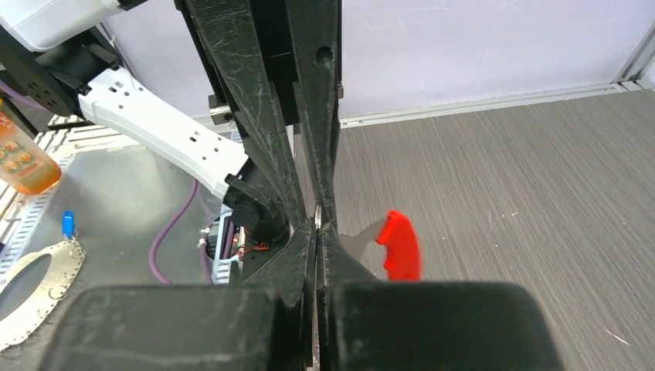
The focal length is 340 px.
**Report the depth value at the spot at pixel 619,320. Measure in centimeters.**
39.7 cm

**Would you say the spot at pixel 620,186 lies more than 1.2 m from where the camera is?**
no

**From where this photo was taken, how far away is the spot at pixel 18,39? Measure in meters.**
0.318 m

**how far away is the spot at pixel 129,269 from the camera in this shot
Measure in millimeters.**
509 mm

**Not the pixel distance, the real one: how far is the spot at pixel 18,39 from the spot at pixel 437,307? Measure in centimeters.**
44.4 cm

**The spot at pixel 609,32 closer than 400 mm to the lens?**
no

